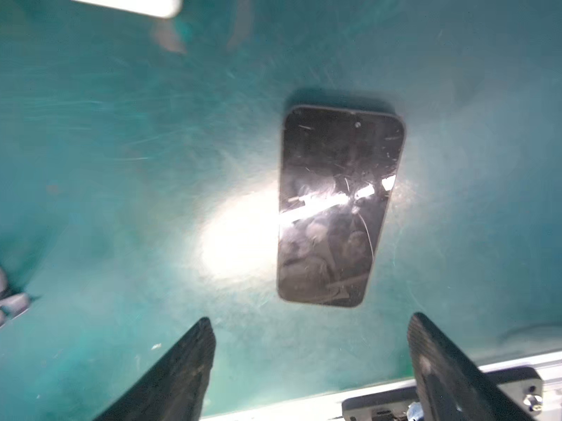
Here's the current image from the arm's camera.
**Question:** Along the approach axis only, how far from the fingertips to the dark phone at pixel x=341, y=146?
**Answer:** approx. 8.2 cm

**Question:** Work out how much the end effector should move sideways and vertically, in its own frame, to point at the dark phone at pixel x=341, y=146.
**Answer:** right: 2.1 cm and up: 5.2 cm

